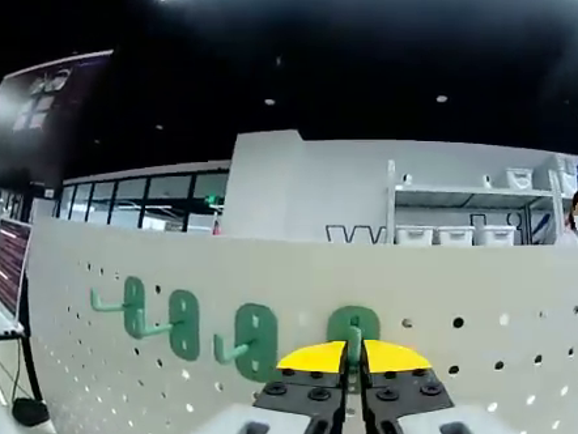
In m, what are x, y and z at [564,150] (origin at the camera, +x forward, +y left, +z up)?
(1.930, -3.109, 0.782)

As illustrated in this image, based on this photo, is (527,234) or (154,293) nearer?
(154,293)

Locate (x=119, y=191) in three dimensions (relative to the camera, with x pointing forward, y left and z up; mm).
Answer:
(4471, 3217, 439)

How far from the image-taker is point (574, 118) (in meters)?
1.490

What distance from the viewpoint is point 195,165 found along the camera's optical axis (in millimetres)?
3942

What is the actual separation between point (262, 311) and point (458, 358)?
0.104 meters

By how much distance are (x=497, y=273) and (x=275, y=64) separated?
94.44 inches

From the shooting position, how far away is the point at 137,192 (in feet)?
14.109

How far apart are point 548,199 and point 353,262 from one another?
267.0 centimetres

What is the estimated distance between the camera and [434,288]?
0.381 feet

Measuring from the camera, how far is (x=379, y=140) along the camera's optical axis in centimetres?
273.5

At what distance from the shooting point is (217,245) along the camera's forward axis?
6.19 inches

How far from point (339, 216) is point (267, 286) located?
255.7 centimetres

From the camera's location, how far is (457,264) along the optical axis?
0.115 meters

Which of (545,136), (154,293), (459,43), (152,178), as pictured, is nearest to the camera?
(154,293)

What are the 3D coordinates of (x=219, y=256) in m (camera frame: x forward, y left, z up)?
(0.155, 0.041, -0.023)

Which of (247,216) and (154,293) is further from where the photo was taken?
(247,216)

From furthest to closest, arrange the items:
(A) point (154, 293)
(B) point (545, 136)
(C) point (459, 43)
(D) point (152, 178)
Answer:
(D) point (152, 178) → (B) point (545, 136) → (C) point (459, 43) → (A) point (154, 293)

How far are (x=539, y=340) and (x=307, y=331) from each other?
0.413 ft

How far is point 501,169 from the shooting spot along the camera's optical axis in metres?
2.204

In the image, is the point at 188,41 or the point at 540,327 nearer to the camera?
the point at 540,327

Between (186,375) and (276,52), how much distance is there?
2.320 metres

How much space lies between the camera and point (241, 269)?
0.149 m
